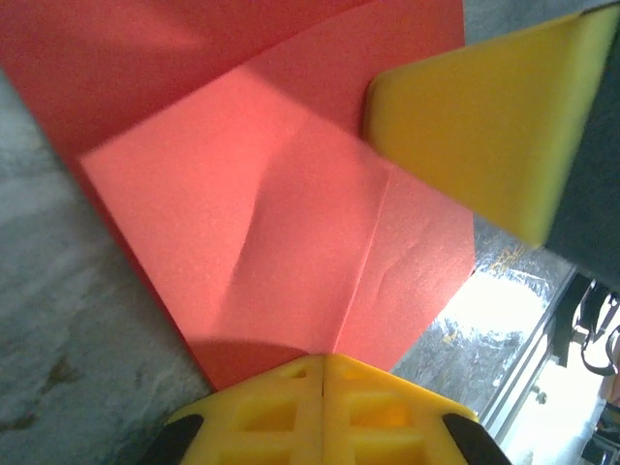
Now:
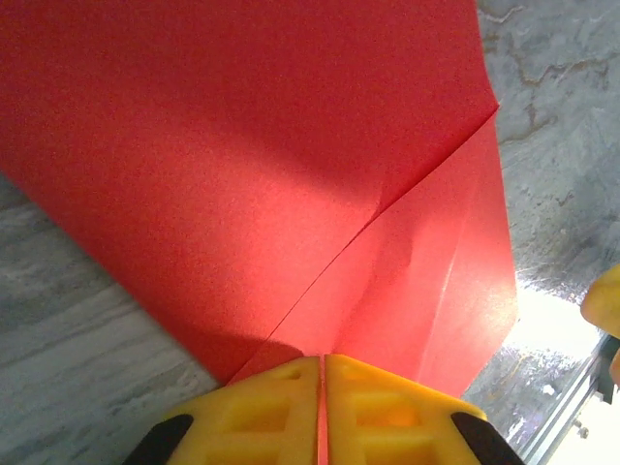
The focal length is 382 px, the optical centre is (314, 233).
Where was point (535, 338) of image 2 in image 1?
[493, 274]
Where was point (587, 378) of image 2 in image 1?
[543, 338]
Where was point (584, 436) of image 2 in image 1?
[543, 401]
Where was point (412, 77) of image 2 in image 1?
out of view
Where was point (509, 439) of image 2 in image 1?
[469, 397]
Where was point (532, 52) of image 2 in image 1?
out of view
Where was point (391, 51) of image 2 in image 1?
out of view
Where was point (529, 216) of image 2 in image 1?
hidden
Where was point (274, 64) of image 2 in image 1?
out of view
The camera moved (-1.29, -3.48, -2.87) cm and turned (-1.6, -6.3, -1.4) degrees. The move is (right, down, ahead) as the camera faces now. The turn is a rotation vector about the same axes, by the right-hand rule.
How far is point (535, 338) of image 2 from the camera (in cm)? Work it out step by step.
In image 1: (493, 274)
Lens distortion: small
With the camera's turn undone = (493, 274) rotated by (1.6, 6.3, 1.4) degrees = (546, 271)
Parallax in y = 271 - 338 = -67 px
Pixels from centre = 271 - 233 = 38 px
Depth = (focal length * move down - pixels from centre * move ahead) / parallax = (382 * (-3.48) - 38 * (-2.87)) / (-67) = (-1329.36 - (-109.06)) / (-67) = -1220.3 / (-67) = 18.2 cm
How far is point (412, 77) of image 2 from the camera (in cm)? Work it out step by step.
In image 1: out of view, so can't triangulate
Estimated depth: about 8.4 cm
